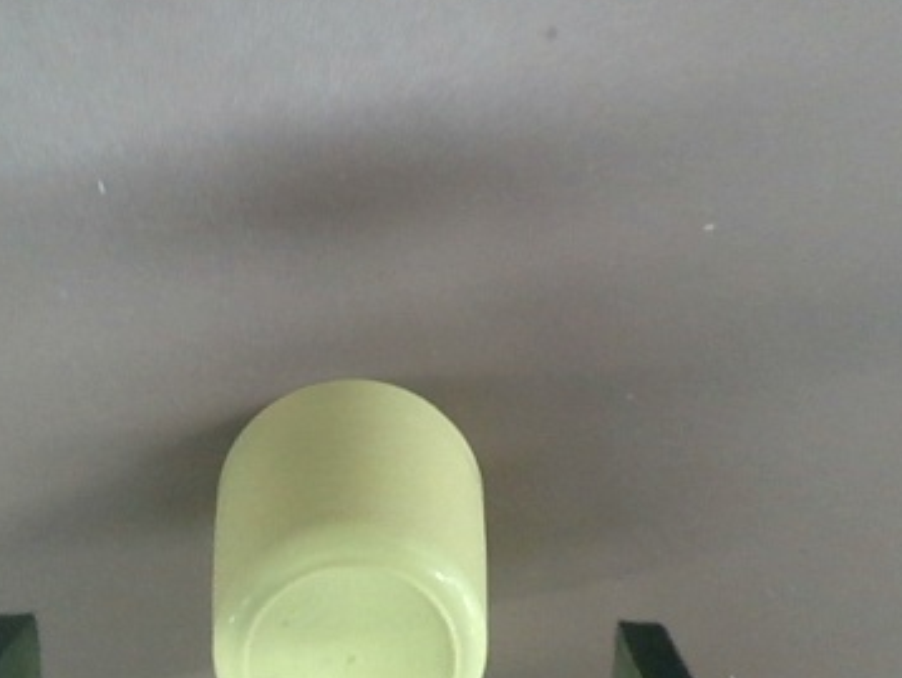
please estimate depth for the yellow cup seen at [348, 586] 197 millimetres
